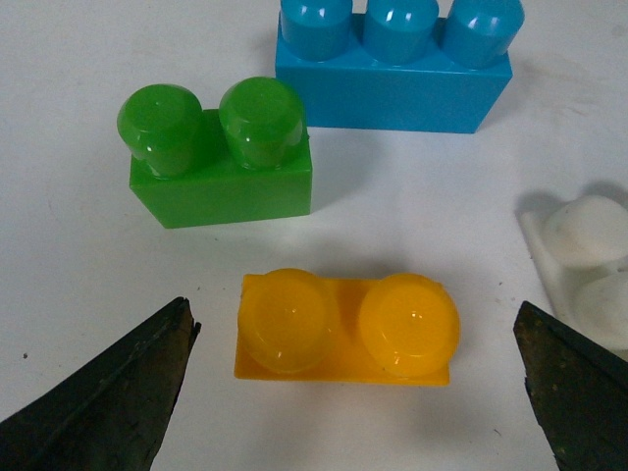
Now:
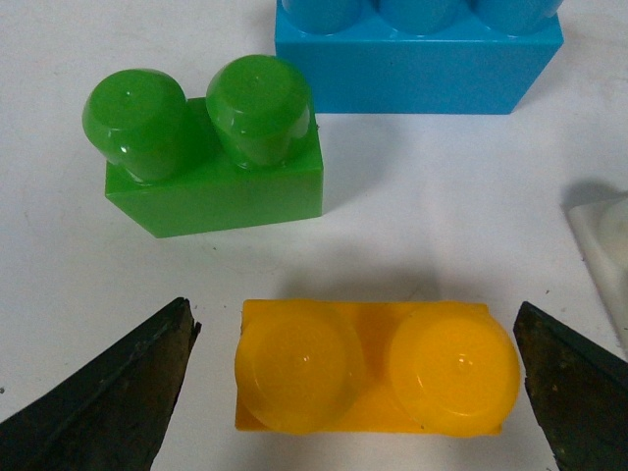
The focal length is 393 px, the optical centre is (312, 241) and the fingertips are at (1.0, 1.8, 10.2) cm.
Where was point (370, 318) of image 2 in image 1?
[347, 294]
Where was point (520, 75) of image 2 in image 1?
[480, 101]
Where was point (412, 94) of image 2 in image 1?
[390, 114]
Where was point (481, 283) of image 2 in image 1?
[444, 274]
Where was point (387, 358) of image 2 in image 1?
[358, 319]
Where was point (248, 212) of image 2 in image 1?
[247, 207]
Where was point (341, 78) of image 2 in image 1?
[330, 97]
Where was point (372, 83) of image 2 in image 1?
[356, 103]
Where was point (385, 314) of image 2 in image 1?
[359, 290]
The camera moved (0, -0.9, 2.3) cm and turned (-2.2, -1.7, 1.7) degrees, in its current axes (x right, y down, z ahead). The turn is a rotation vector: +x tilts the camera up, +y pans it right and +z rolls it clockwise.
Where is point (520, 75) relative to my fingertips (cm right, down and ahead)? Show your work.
In image 1: (480, 101)
Lens distortion: small
Without the rotation = (480, 101) rotated by (2.2, 1.7, -1.7) degrees = (492, 76)
Parallax in x = 492 - 520 = -28 px
Pixels from centre = 492 - 312 = 180 px
Depth = (focal length · move right - pixels from centre · move ahead) / parallax = (393 · 0 - 180 · 2.3) / (-28) = (0 - 414) / (-28) = -414 / (-28) = 14.8 cm
Right of the camera = (x - centre x) · depth / focal length = (520 - 312) · 14.8 / 393 = 7.8 cm
Down from the camera = (y - centre y) · depth / focal length = (75 - 241) · 14.8 / 393 = -6.3 cm
From the fingertips = (right, down, depth) - fingertips = (7.8, -6.3, 14.8) - (1.0, 1.8, 10.2) = (6.8, -8.1, 4.6) cm
Between the fingers? no
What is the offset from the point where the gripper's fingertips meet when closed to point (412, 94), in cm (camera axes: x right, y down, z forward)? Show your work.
In image 1: (390, 114)
Lens distortion: small
Without the rotation = (390, 114) rotated by (2.2, 1.7, -1.7) degrees = (399, 94)
Parallax in x = 399 - 412 = -13 px
Pixels from centre = 399 - 312 = 87 px
Depth = (focal length · move right - pixels from centre · move ahead) / parallax = (393 · 0 - 87 · 2.3) / (-13) = (0 - 200.1) / (-13) = -200.1 / (-13) = 15.4 cm
Right of the camera = (x - centre x) · depth / focal length = (412 - 312) · 15.4 / 393 = 3.9 cm
Down from the camera = (y - centre y) · depth / focal length = (94 - 241) · 15.4 / 393 = -5.8 cm
From the fingertips = (right, down, depth) - fingertips = (3.9, -5.8, 15.4) - (1.0, 1.8, 10.2) = (2.9, -7.6, 5.2) cm
Between the fingers? no
